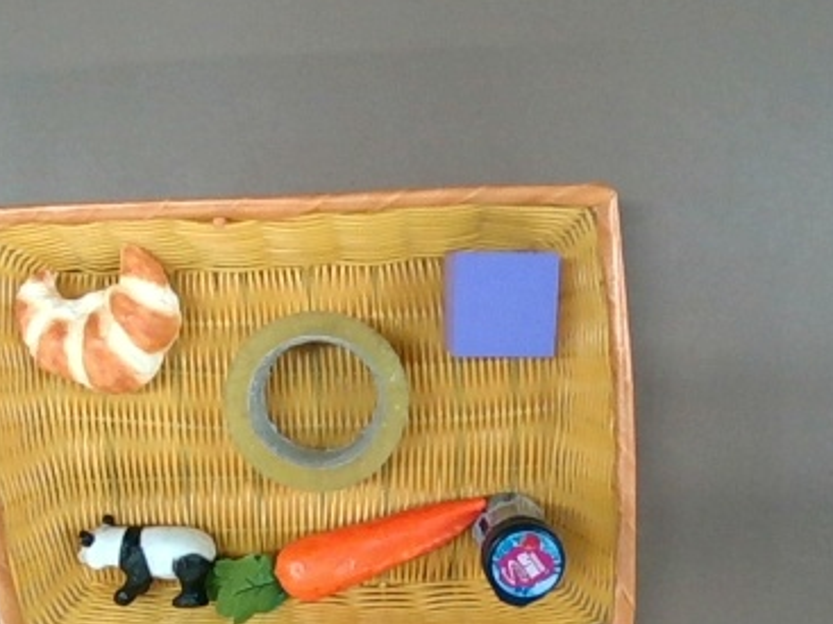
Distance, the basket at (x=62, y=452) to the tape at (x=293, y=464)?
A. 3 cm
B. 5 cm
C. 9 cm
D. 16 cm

D.

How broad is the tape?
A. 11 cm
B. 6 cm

A.

